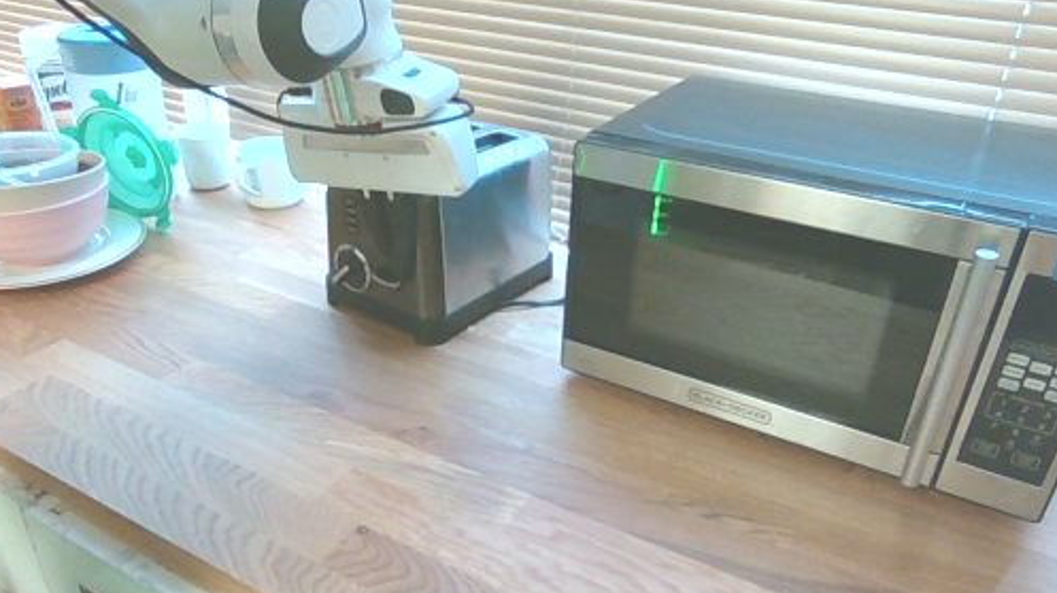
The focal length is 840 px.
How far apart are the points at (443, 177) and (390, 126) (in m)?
0.06
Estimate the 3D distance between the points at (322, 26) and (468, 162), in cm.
17.6
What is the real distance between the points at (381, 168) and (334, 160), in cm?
5.3
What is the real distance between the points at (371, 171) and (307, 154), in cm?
7.3
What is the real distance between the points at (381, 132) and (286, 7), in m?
0.17
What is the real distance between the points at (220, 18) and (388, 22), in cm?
14.9
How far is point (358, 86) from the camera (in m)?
0.71
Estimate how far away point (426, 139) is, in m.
0.73
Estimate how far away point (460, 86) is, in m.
0.73
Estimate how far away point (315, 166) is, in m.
0.81
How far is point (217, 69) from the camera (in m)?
0.64
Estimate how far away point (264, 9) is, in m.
0.59
